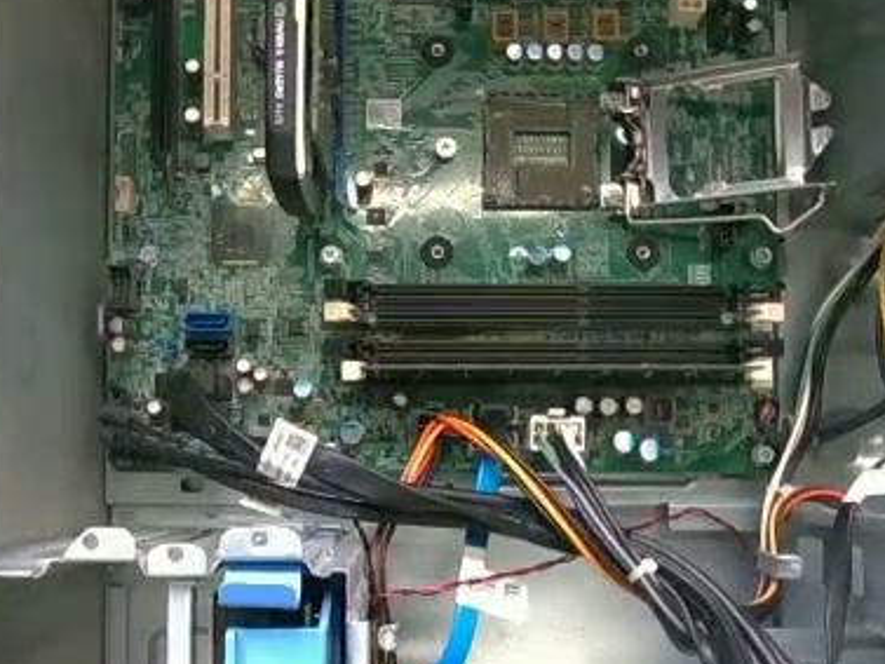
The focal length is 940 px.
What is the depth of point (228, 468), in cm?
27.9
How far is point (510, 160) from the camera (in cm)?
33.9
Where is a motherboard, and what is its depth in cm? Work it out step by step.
Pixel: (430, 165)
Edges: (112, 159), (791, 176)
Apparent span = √((791 − 112)² + (176 − 159)²) = 679 px
Real span ≈ 24.1 cm
Depth = focal length × real span / apparent span = 940 × 24.1 / 679 = 33.4 cm
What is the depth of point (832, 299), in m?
0.33
